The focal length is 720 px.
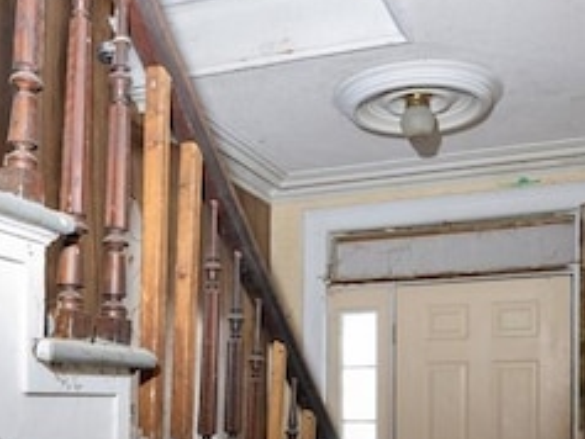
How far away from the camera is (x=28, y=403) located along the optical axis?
41.0 inches

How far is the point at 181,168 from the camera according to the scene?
5.13 ft

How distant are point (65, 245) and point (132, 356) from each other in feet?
0.72

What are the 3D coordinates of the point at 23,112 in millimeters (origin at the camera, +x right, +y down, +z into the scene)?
(-395, -153, 1092)

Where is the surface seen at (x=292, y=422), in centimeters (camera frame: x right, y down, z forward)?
(0, 60, 206)

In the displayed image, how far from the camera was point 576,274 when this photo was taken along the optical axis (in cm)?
331

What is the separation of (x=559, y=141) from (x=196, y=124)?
2152 millimetres

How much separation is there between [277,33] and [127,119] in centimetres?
125

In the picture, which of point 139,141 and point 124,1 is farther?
point 139,141

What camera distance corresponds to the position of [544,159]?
3.31m

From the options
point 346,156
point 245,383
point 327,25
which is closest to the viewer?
point 245,383

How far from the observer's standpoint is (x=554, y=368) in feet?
10.9

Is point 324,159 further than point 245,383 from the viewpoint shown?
Yes

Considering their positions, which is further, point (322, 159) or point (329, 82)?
point (322, 159)

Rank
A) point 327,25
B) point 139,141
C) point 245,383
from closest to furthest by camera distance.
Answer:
point 245,383 < point 327,25 < point 139,141

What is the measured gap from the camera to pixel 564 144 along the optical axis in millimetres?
3208

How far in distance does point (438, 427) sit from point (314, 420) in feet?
5.14

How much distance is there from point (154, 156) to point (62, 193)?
243 millimetres

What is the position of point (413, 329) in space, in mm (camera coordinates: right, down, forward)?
(623, 572, 3621)

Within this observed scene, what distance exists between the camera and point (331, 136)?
3.19 meters

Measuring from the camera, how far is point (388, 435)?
11.8 ft

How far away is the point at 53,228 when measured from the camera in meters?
1.07

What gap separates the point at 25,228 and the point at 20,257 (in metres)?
0.05
